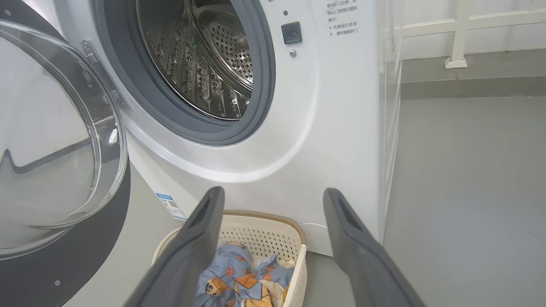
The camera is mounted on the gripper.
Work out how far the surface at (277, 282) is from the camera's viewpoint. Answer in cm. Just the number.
44.0
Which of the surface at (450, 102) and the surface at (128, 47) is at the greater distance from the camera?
surface at (450, 102)
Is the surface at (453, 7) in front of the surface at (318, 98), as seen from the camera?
No.
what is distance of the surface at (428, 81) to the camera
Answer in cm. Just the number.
97.3
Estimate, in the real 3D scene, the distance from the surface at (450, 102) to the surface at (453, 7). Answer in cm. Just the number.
34.8
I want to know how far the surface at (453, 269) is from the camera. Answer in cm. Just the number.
46.3
